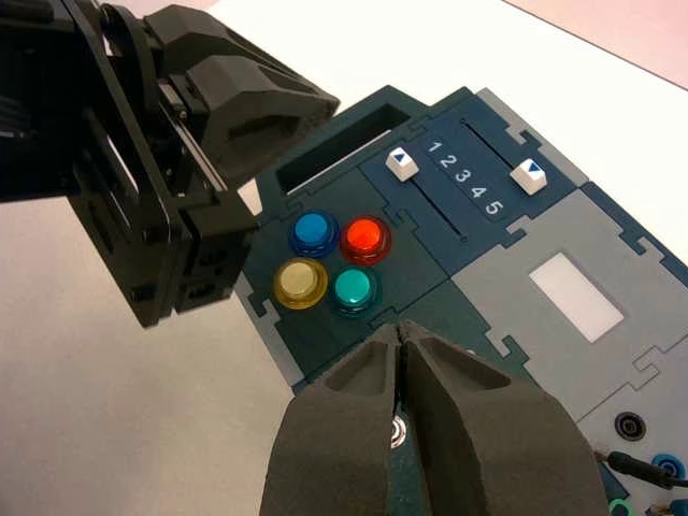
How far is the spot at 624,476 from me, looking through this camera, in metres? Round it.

0.21

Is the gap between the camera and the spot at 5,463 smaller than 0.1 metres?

No.

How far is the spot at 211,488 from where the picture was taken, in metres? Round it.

0.25

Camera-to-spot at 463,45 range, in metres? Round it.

0.40

